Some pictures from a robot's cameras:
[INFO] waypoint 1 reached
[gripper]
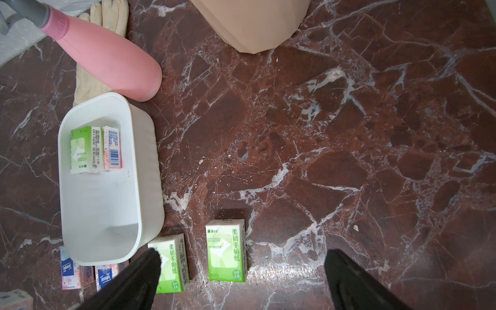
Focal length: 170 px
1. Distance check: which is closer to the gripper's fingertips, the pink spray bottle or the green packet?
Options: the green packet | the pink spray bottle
the green packet
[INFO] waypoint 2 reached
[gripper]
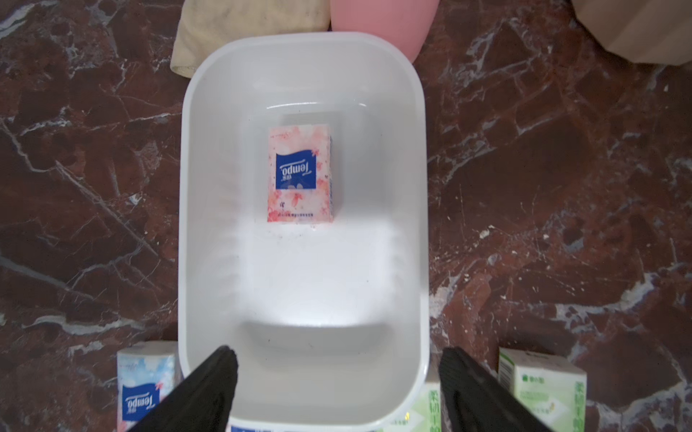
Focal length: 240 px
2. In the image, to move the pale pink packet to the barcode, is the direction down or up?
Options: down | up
down
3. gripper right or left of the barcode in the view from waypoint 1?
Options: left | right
right
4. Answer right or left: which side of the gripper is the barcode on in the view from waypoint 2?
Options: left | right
right
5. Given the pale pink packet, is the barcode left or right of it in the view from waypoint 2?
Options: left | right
right
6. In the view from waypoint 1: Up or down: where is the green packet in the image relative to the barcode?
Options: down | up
down
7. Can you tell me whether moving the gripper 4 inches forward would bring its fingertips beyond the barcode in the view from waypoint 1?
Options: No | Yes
No
